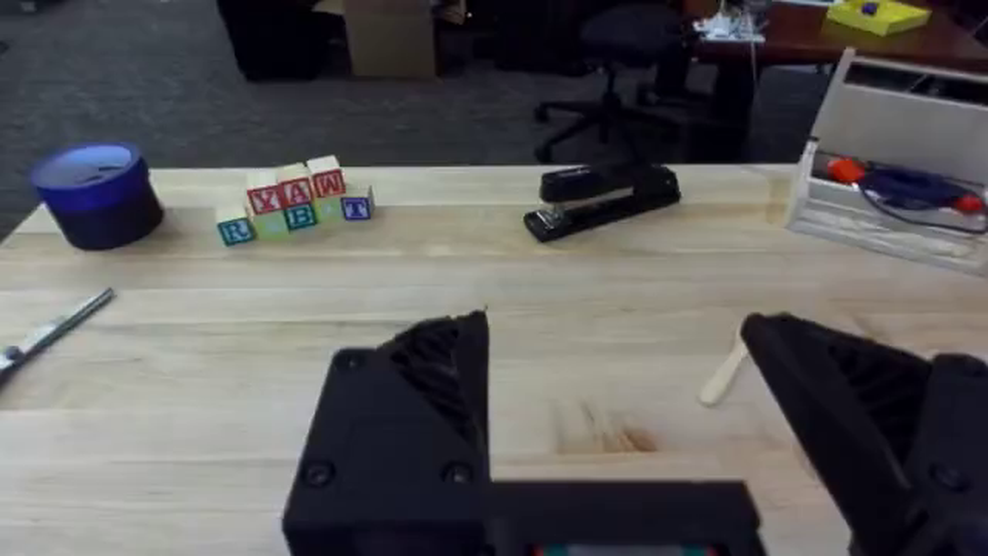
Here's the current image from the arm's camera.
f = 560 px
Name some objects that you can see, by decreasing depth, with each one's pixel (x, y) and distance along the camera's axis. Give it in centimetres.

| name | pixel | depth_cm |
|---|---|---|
| cardboard box | [385, 37] | 305.5 |
| black office chair | [642, 34] | 221.5 |
| brown wooden desk | [795, 34] | 140.3 |
| wooden letter block | [328, 209] | 59.8 |
| wooden letter block | [358, 204] | 59.7 |
| wooden toolbox | [882, 111] | 58.7 |
| wooden letter block | [297, 216] | 58.6 |
| wooden letter block | [274, 224] | 57.9 |
| black stapler | [581, 198] | 57.8 |
| wooden letter block | [328, 178] | 57.5 |
| wooden letter block | [235, 226] | 56.3 |
| wooden letter block | [294, 181] | 55.9 |
| wooden letter block | [264, 195] | 55.5 |
| blue and black container | [101, 196] | 53.8 |
| wooden craft stick | [715, 388] | 44.2 |
| brown wooden desk | [173, 420] | 41.7 |

